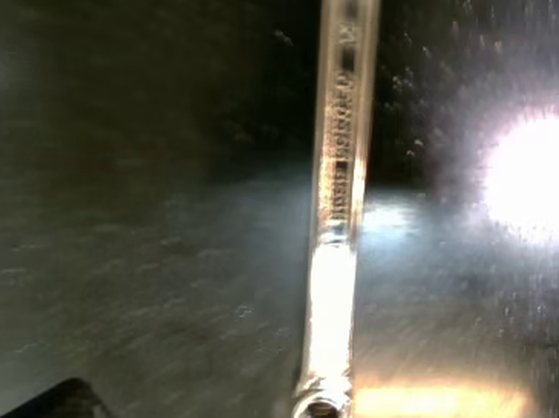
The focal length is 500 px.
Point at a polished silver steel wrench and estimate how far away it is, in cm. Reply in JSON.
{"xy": [343, 141], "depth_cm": 13.1}
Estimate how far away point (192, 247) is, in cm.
14.8
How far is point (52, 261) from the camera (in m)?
0.153
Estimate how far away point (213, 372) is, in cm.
16.6
